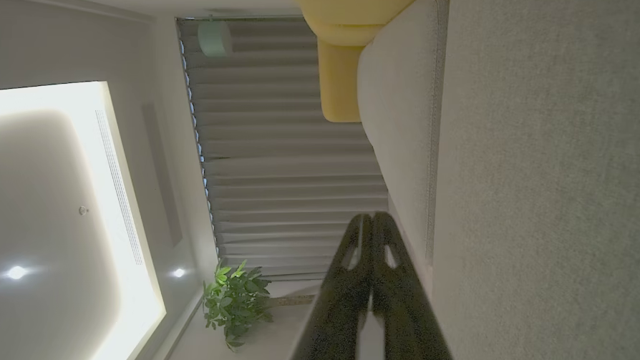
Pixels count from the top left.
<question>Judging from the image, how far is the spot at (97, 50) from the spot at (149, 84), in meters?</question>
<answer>The distance is about 0.76 meters.</answer>
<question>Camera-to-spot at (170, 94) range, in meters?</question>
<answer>Around 3.95 meters.</answer>
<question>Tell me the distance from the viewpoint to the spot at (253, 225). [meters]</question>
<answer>The depth is 4.37 meters.</answer>
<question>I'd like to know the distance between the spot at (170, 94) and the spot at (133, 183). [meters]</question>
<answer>I get 1.06 meters.</answer>
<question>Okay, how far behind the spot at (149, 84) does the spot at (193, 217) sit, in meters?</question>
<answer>0.58 meters farther.</answer>
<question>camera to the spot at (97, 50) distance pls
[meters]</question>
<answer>It's roughly 3.04 meters from the lens.</answer>
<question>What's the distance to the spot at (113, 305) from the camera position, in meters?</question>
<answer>Roughly 3.25 meters from the viewpoint.</answer>
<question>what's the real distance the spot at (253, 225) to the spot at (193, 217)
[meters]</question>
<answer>About 0.69 meters, straight-line.</answer>
